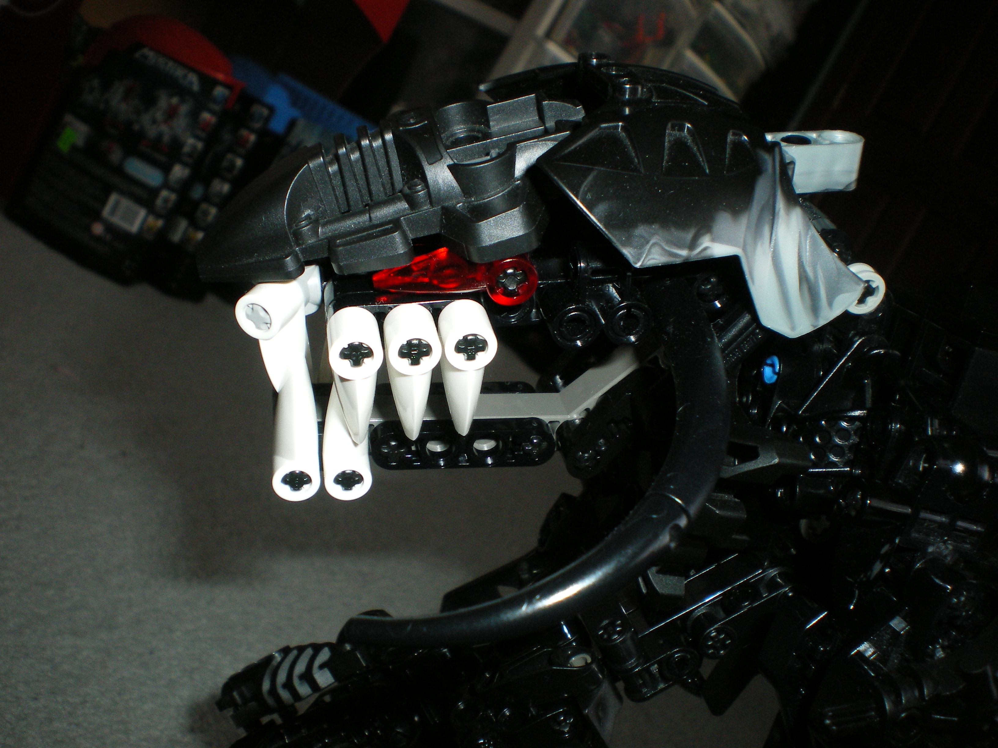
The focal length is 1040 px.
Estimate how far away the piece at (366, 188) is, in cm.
15.1
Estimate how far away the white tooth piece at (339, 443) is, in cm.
16.2
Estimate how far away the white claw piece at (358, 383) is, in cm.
14.9
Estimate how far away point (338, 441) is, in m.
0.159
